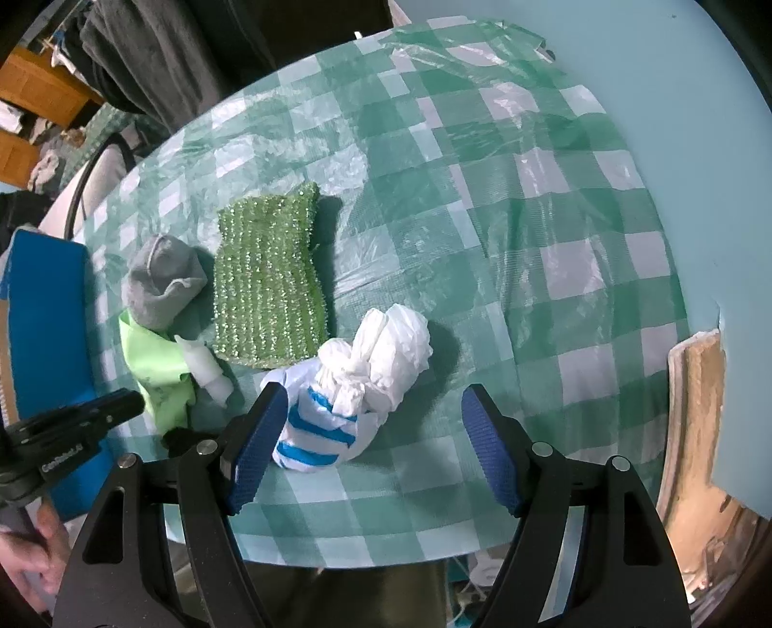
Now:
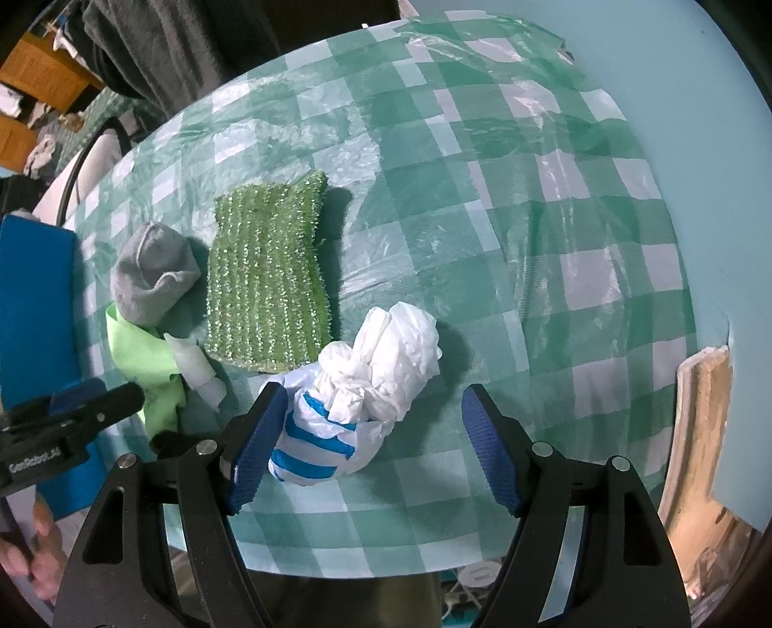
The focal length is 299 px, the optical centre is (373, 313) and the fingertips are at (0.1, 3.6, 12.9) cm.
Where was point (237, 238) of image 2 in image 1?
[240, 247]
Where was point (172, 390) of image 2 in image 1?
[182, 389]
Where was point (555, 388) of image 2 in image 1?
[541, 376]
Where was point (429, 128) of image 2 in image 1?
[413, 135]
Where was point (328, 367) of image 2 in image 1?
[329, 363]
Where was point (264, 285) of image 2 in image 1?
[265, 288]
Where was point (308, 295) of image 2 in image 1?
[305, 296]
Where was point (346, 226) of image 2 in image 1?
[338, 232]
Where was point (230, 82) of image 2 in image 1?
[227, 99]
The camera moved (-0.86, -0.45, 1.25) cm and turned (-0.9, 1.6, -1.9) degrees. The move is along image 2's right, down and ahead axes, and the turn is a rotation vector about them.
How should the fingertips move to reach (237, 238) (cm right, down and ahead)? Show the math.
Match in image 1: (240, 247)
Lens distortion: too large to triangulate
Estimated depth ≈ 14.9 cm
Right of the camera ≈ -7.5 cm
Down from the camera ≈ -4.1 cm
From the fingertips = (right, down, depth) - fingertips = (-7.5, -4.1, 14.9) - (0.1, 3.6, 12.9) = (-7.6, -7.7, 2.0) cm
Between the fingers? no
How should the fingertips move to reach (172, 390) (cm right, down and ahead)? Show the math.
Match in image 1: (182, 389)
Lens distortion: too large to triangulate
Estimated depth ≈ 15.5 cm
Right of the camera ≈ -12.9 cm
Down from the camera ≈ 4.9 cm
From the fingertips = (right, down, depth) - fingertips = (-12.9, 4.9, 15.5) - (0.1, 3.6, 12.9) = (-13.0, 1.3, 2.6) cm
Between the fingers? no
